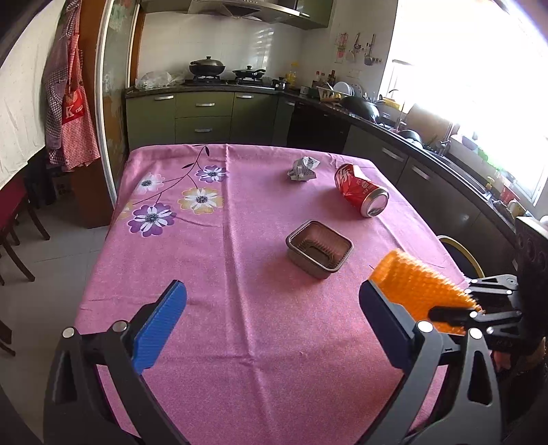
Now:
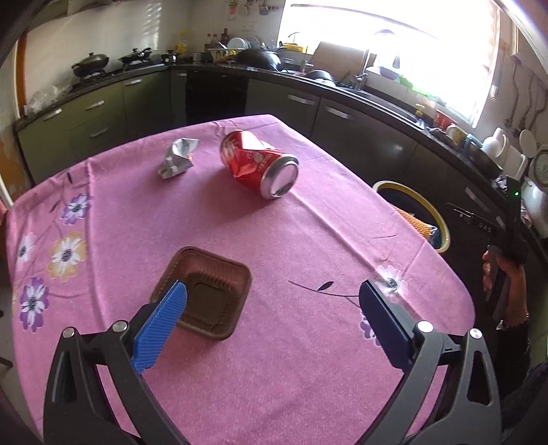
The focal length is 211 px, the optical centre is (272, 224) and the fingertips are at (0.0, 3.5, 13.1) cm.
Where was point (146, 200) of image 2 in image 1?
[276, 188]
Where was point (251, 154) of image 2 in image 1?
[360, 181]
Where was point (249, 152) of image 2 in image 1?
[359, 180]
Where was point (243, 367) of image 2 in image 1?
[331, 303]
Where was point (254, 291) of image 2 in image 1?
[347, 262]
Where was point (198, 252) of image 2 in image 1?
[321, 225]
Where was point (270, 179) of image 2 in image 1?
[369, 201]
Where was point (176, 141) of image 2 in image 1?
[304, 157]
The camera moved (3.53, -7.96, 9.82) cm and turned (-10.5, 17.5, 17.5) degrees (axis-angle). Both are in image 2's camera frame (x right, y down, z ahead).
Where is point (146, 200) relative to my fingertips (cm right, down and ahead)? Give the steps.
Same point in image 1: (276, 188)
Lens distortion: too large to triangulate
Depth ≈ 24.0 cm
Right of the camera ≈ -16.4 cm
Down from the camera ≈ -3.2 cm
From the fingertips = (right, down, depth) − fingertips = (-16.4, -3.2, 24.0) − (0.0, 3.5, 13.1) = (-16.4, -6.7, 10.9) cm
Between the fingers? no
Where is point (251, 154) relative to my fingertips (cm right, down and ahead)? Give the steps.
Same point in image 1: (360, 181)
Lens distortion: too large to triangulate
Depth ≈ 24.8 cm
Right of the camera ≈ -2.6 cm
Down from the camera ≈ -8.6 cm
From the fingertips = (right, down, depth) − fingertips = (-2.6, -8.6, 24.8) − (0.0, 3.5, 13.1) = (-2.6, -12.1, 11.7) cm
Between the fingers? no
